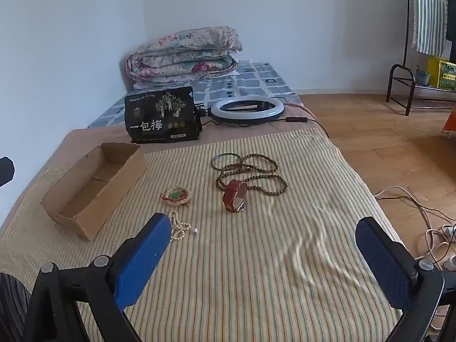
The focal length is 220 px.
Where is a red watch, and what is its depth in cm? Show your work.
Position in the image: (234, 195)
Endpoints: (232, 211), (237, 179)
Span in the image = √((237 - 232)² + (211 - 179)²) = 32 px
Real span ≈ 5.7 cm
Distance = focal length × real span / span in the image = 220 × 5.7 / 32 = 39.2 cm
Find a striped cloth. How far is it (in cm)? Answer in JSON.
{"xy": [272, 285], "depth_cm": 26.8}
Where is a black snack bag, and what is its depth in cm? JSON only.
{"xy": [166, 115], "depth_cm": 60.2}
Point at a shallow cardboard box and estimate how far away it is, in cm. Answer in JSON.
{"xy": [85, 196], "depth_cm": 40.2}
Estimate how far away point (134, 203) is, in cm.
40.2
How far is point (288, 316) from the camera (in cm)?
22.5
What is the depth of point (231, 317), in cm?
22.4
